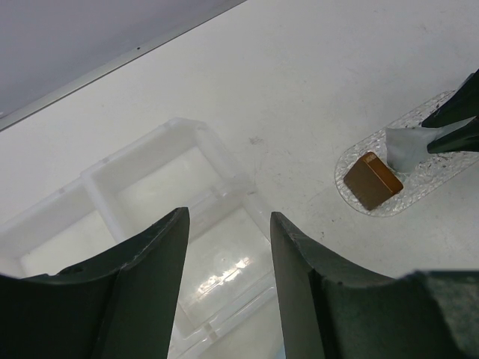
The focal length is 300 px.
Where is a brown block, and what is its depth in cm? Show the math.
Position in the image: (370, 179)
Endpoints: (355, 163), (386, 199)
Apparent span = sqrt((386 - 355)**2 + (199 - 163)**2) = 48 px
Physical span ~ 5.7 cm
Depth = focal length * physical span / apparent span = 300 * 5.7 / 48 = 35.6 cm
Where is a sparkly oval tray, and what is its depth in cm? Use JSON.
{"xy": [441, 167], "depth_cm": 43.3}
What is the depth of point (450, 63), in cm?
49.9
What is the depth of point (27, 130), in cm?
48.4
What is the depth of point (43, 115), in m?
0.49
